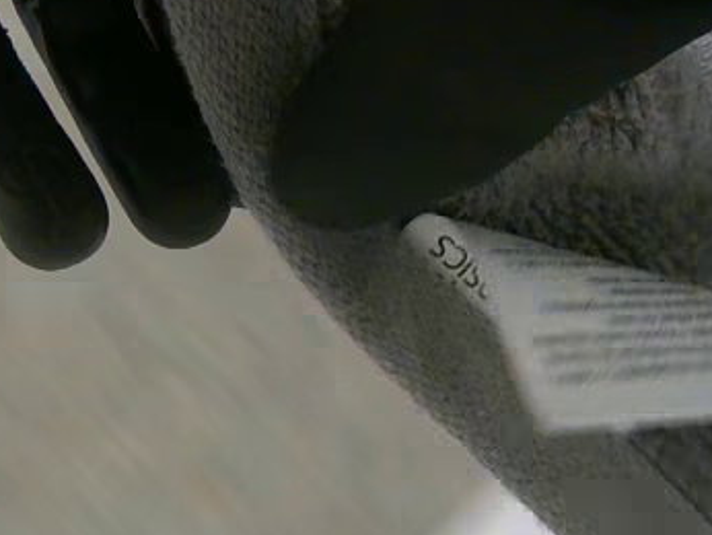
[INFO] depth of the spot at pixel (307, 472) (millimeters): 592
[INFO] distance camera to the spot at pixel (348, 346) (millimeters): 598
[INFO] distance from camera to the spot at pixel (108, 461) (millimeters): 543
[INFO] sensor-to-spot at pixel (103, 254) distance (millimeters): 533
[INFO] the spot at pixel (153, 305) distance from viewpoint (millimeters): 547
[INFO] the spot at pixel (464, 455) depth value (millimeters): 633
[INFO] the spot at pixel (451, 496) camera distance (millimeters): 612
